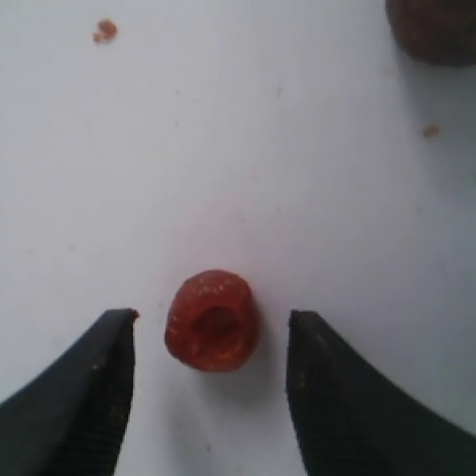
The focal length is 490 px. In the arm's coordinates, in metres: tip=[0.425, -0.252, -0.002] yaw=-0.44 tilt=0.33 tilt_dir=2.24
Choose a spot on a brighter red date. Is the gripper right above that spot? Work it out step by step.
Brighter red date: at (212, 320)
Where the gripper would land: (217, 344)
Offset right in the image: about -0.002 m
Offset up in the image: about 0.005 m
Image right, in the arm's axes = (cos(yaw), sin(yaw)) = (cos(-0.44), sin(-0.44)) = (0.905, -0.426)
Image up, in the arm's axes = (-sin(yaw), cos(yaw)) = (0.426, 0.905)
Move = offset right * image right + offset up * image up = -0.002 * (0.905, -0.426) + 0.005 * (0.426, 0.905) = (0.000, 0.005) m
Goal = tip + move = (0.425, -0.252) + (0.000, 0.005) = (0.425, -0.247) m
Length of the move = sqrt(0.000^2 + 0.005^2) = 0.005 m
Lined up (within 0.02 m)? 0.005 < 0.02, so yes
